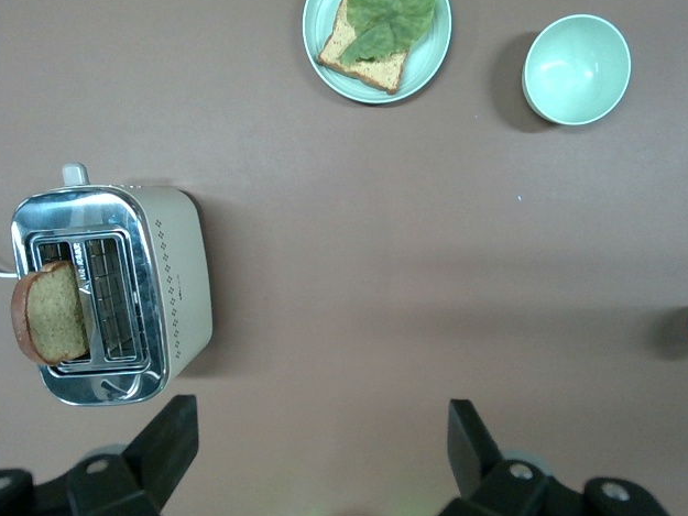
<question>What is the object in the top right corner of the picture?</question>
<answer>A light green bowl</answer>
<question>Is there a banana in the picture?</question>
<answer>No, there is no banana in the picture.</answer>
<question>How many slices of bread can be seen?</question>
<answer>There are two slices of bread.</answer>
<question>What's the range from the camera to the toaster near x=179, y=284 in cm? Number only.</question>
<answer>52.7</answer>
